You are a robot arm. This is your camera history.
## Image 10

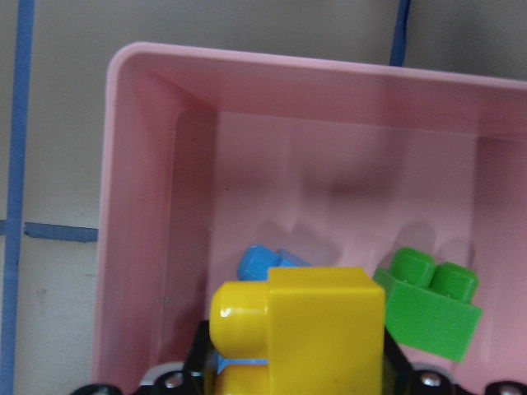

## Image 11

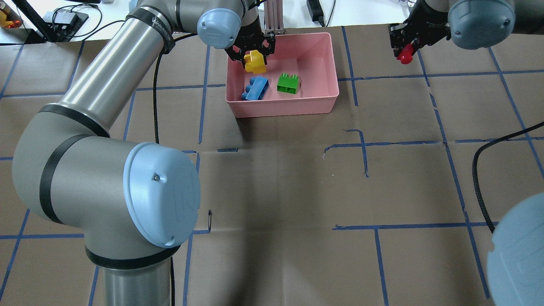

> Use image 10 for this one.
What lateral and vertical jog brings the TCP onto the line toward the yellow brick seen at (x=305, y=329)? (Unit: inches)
right: 0.1, then up: 0.6
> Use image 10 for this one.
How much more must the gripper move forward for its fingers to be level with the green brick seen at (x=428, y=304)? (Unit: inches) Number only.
2.8
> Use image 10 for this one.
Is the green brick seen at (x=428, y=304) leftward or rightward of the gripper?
right
